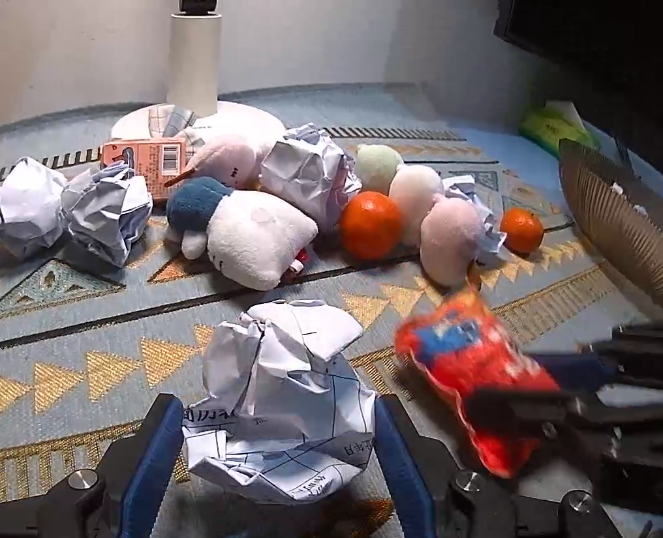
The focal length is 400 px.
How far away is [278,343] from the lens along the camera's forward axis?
101 mm

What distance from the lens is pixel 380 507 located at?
0.13 metres

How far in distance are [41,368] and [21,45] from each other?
346 mm

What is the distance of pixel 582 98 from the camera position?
738mm

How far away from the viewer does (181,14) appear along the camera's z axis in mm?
291

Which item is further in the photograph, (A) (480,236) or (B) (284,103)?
(B) (284,103)

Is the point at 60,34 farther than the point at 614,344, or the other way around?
the point at 60,34

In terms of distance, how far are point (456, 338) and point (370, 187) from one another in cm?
13.2

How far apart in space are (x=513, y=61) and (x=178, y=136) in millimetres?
604

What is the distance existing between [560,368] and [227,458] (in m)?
0.14

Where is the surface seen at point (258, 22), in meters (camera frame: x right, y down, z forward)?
(-0.072, -0.279, 0.384)

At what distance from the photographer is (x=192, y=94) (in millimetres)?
333

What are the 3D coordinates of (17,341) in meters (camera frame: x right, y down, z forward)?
(-0.149, 0.033, 0.147)

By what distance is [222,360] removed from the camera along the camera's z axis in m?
0.10

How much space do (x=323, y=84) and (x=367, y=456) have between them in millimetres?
467

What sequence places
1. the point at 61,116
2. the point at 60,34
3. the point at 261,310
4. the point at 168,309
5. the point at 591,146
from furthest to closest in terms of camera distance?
the point at 591,146 > the point at 61,116 > the point at 60,34 > the point at 168,309 > the point at 261,310

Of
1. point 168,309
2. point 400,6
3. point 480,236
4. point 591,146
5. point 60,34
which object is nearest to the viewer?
point 168,309

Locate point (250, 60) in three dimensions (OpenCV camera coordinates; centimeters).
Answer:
(-8.4, -24.1, 41.1)

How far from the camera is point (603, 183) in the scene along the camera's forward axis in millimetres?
286

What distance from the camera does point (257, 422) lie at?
101 mm

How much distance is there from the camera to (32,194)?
0.567 ft

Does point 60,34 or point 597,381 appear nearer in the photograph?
point 597,381

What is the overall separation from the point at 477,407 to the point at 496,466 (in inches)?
1.05
